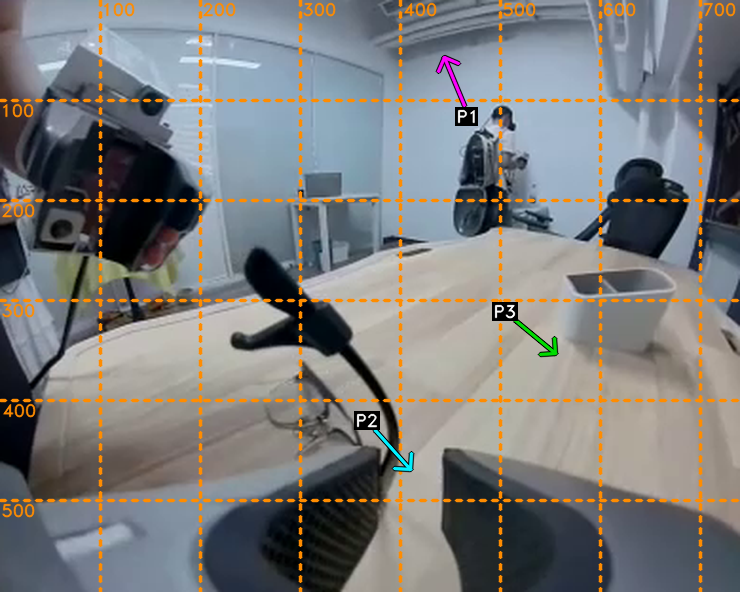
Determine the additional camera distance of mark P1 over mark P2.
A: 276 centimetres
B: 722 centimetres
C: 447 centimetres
A: 276 centimetres
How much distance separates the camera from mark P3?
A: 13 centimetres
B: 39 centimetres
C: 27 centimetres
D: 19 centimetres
C: 27 centimetres
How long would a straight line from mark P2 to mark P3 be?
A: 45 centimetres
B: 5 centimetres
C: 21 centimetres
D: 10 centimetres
C: 21 centimetres
